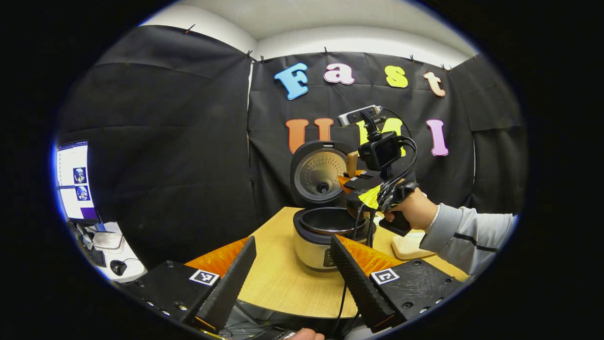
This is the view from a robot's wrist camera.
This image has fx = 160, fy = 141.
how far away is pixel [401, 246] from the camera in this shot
38 centimeters.
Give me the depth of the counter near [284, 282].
31 centimeters.
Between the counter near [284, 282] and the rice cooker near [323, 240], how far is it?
17 centimeters.
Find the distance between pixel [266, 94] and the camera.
101 centimeters.
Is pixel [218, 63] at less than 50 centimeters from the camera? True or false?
False.
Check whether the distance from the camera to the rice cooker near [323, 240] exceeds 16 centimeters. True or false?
True.
